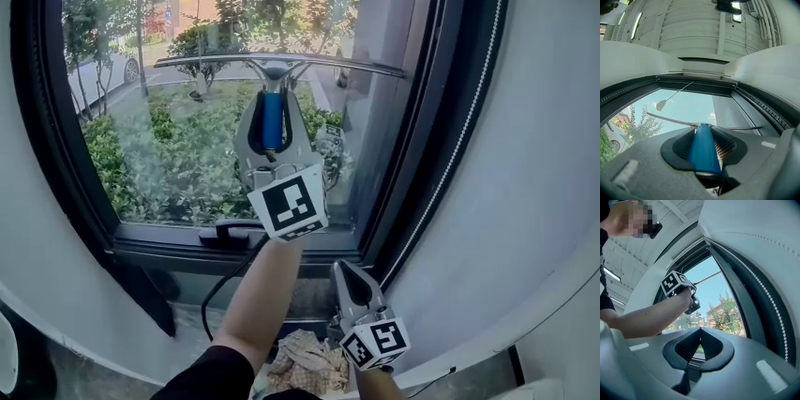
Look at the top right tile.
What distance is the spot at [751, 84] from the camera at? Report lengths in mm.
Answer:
Close to 292mm.
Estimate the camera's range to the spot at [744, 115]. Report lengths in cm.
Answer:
It's roughly 24.6cm from the lens.
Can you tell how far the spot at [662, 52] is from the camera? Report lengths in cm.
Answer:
About 43.8cm.
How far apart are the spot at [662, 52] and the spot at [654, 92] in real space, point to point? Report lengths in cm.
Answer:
Estimated: 40.4cm.
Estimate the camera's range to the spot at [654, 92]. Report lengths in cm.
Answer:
Somewhere near 43.4cm.
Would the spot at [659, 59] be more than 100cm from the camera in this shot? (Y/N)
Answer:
N.
